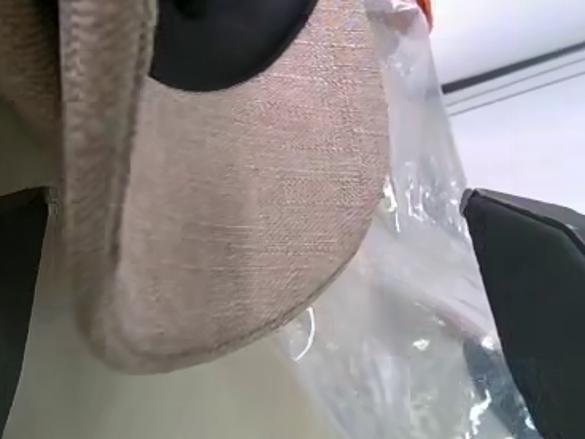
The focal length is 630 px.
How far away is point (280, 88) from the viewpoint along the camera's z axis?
12.8 cm

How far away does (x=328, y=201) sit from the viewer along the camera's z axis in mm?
132

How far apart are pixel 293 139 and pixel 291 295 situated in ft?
0.102

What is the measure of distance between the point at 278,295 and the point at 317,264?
0.013m

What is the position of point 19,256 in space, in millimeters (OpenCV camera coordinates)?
(-37, 5, 82)

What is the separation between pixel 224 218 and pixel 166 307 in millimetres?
19

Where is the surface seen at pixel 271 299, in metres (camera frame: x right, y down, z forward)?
(-0.004, 0.015, 0.121)

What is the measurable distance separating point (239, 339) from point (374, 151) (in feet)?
0.184

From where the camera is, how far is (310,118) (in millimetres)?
133

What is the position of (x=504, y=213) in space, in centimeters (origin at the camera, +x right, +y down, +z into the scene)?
(3.3, -0.1, 10.3)

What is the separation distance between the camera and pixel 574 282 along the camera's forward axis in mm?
84

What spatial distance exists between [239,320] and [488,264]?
43 mm

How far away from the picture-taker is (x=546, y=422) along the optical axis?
0.090 m

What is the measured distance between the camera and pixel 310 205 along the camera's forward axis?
130mm

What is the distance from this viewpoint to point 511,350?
100mm

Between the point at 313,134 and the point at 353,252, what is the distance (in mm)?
26

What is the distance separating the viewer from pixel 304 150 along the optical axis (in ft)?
0.425

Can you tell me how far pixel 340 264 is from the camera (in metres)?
0.135
